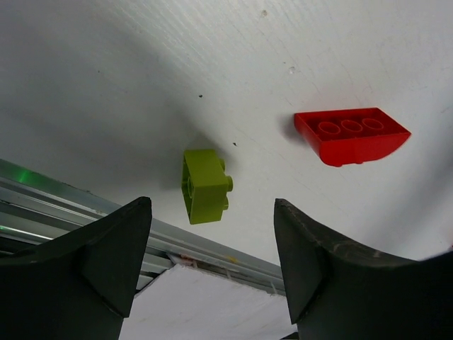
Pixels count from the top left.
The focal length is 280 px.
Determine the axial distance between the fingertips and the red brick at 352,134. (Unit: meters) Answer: That'd be 0.039 m.
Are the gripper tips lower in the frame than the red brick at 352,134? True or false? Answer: True.
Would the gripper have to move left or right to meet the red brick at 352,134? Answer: Right, no doubt.
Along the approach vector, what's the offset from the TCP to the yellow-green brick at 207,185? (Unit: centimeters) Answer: The yellow-green brick at 207,185: 0.7 cm.
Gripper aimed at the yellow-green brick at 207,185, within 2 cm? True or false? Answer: true
